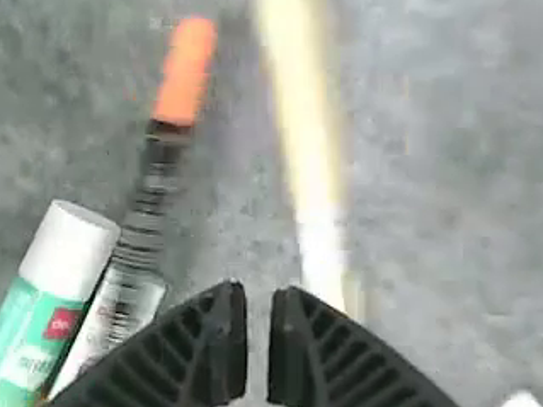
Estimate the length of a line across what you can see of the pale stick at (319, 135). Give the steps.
Physical size ~ 1.8 cm
Edge pixels: (279, 141), (342, 133)
Size in the image = sqrt((342 - 279)**2 + (141 - 133)**2) = 64 px
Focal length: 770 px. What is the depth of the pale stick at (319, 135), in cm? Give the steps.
Distance from the camera = focal length * physical size / size in the image = 770 * 1.8 / 64 = 21.7 cm
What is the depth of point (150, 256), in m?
0.22
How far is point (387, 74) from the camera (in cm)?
22.1
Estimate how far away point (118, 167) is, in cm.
21.6
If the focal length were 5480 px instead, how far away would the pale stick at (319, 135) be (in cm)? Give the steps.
Distance from the camera = focal length * physical size / size in the image = 5480 * 1.8 / 64 = 154.1 cm
